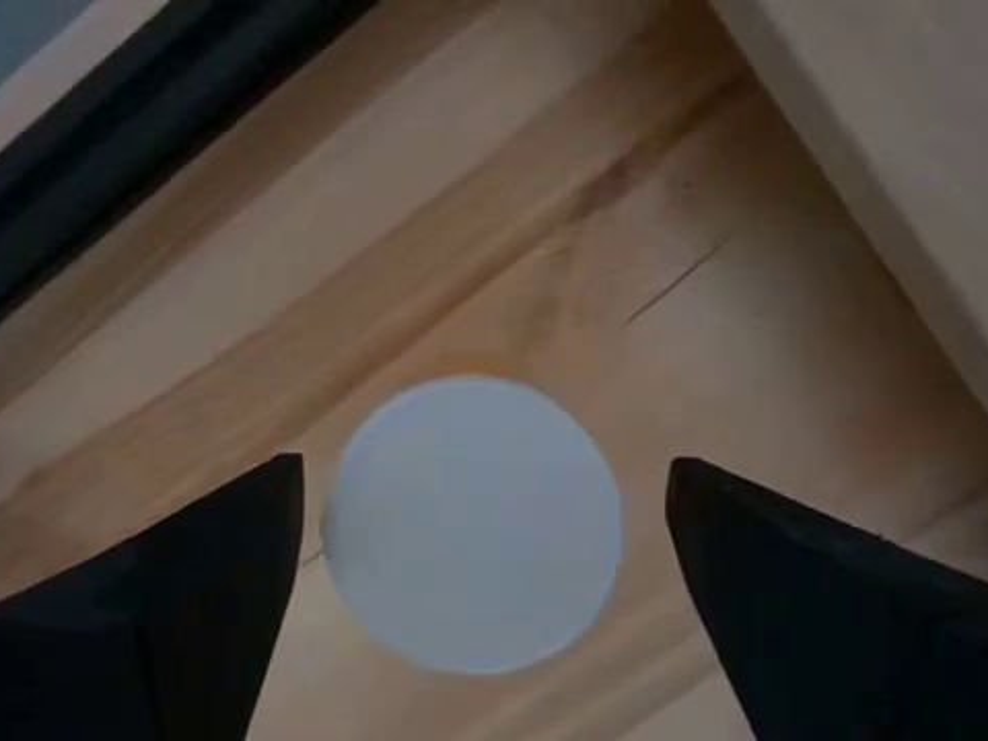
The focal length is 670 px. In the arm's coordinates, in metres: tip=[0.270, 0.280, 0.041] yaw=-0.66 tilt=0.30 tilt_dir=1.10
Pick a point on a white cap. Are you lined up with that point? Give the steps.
White cap: at (472, 523)
Spot straight below the gripper: (500, 492)
Offset right in the picture: about -0.004 m
Offset up in the picture: about -0.002 m
Picture right, in the arm's axes = (cos(yaw), sin(yaw)) = (cos(-0.66), sin(-0.66)) = (0.790, -0.613)
Picture up, in the arm's axes = (-sin(yaw), cos(yaw)) = (0.613, 0.790)
Move = offset right * picture right + offset up * picture up = -0.004 * (0.790, -0.613) + (-0.002) * (0.613, 0.790) = (-0.004, 0.001) m
Goal = tip + move = (0.270, 0.280) + (-0.004, 0.001) = (0.266, 0.281) m
Length of the move = sqrt((-0.004)^2 + 0.001^2) = 0.004 m
Lined up (within 0.02 m)? 0.004 < 0.02, so yes
